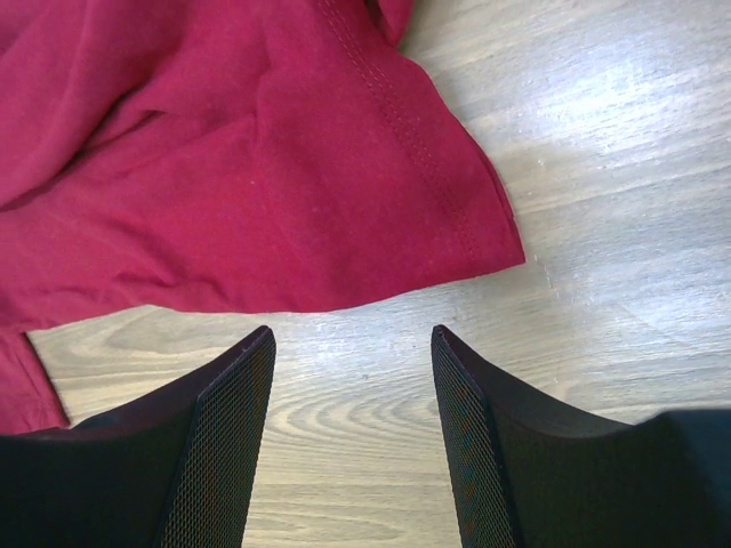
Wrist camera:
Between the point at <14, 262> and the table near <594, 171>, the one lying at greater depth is the point at <14, 262>.
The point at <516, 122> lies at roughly 185 mm from the camera.
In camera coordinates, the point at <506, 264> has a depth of 197 mm.
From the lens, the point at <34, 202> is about 283 mm away.
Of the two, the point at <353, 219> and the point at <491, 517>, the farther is the point at <353, 219>.
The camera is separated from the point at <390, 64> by 172 mm.
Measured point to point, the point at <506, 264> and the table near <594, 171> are 51 mm apart.
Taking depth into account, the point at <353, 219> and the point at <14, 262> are 263 mm apart.
